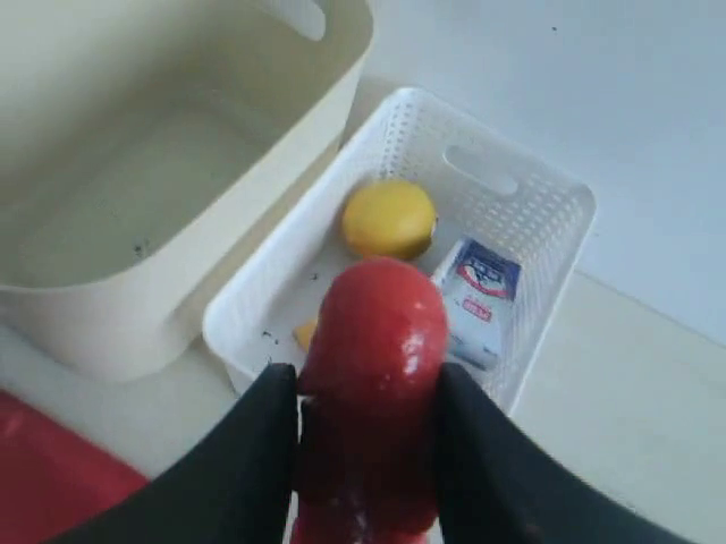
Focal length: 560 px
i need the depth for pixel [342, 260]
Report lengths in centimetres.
Its depth is about 38.6 cm.
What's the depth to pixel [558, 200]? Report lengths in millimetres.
Estimated at 357 mm.
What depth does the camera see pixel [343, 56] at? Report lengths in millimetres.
329 mm, roughly.
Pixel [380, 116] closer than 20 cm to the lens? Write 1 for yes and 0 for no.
0
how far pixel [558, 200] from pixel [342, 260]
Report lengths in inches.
It's about 5.8 in.
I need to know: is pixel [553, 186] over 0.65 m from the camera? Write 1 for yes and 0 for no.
0
